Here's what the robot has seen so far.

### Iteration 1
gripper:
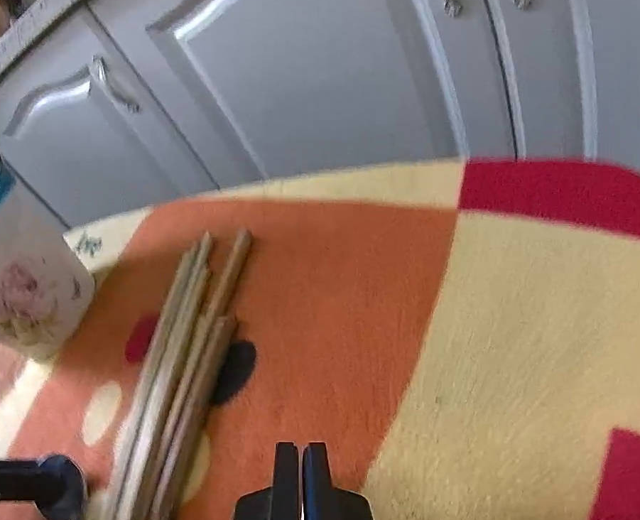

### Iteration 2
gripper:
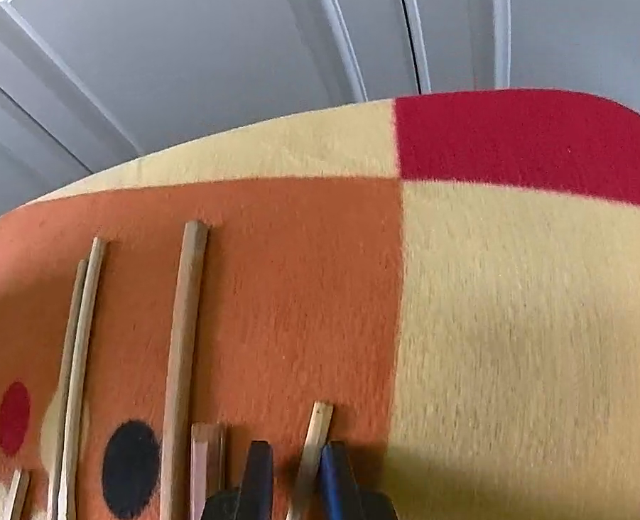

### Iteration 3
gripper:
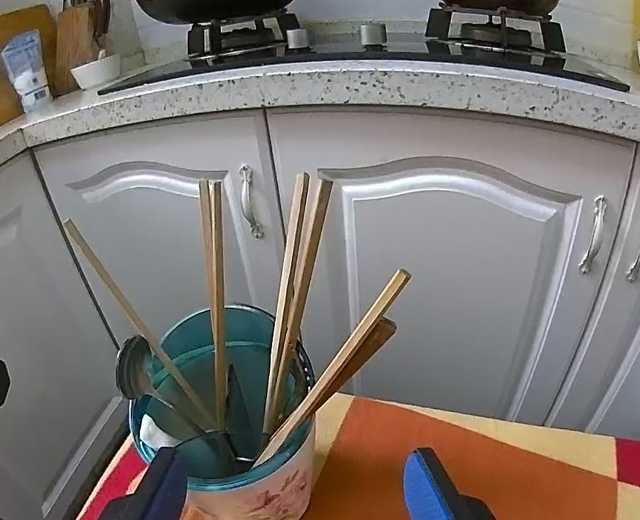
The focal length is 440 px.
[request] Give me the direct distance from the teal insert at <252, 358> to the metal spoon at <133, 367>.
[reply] Approximately 8.8 cm.
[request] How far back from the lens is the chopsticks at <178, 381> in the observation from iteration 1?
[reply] Approximately 21.3 cm.
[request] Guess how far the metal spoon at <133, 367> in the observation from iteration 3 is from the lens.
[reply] Approximately 24.6 cm.
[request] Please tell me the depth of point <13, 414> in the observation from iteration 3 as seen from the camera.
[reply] Approximately 61.0 cm.
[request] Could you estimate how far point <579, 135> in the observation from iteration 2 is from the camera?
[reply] Approximately 14.7 cm.
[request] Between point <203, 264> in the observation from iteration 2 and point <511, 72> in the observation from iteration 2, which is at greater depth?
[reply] Point <511, 72> in the observation from iteration 2.
